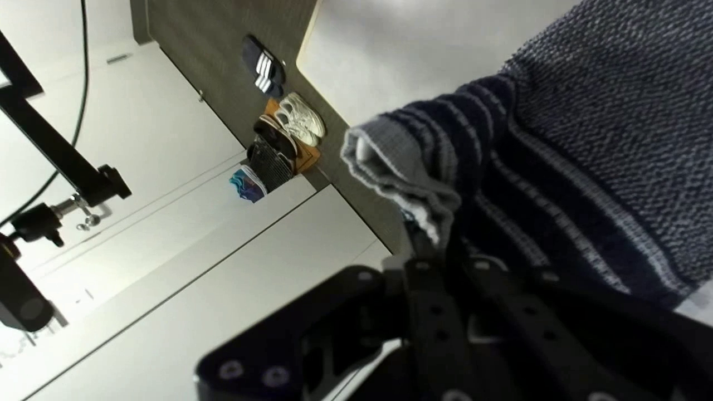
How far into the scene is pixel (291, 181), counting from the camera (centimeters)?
~214 cm
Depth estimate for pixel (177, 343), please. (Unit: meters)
~1.53 m
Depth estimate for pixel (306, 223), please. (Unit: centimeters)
~202 cm
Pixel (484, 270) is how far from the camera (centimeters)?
~12 cm
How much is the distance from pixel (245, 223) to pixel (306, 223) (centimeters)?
~30 cm
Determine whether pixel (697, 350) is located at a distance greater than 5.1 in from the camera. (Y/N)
N
